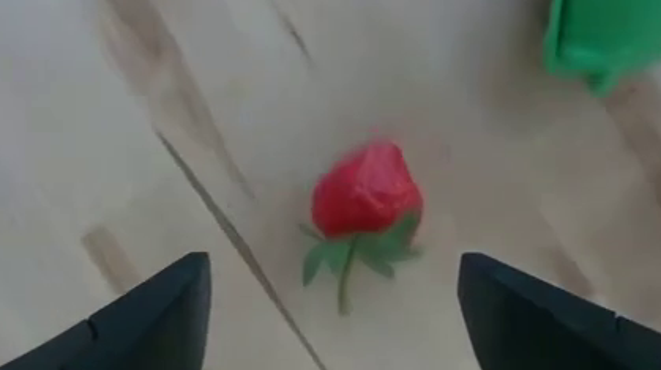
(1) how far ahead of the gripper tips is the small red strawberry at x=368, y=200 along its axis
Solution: 31 mm.
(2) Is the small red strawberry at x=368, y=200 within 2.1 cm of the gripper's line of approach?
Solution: Yes.
